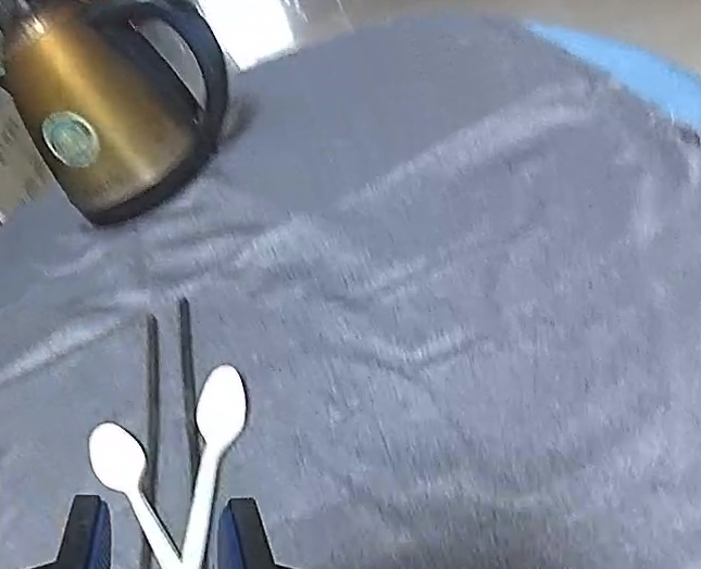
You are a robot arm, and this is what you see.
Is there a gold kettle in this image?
yes

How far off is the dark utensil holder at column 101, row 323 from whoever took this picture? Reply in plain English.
No dark utensil holder in view, so I can't say.

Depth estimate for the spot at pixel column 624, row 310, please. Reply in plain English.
Relative to the camera, the spot at pixel column 624, row 310 sits at a depth of 12.8 inches.

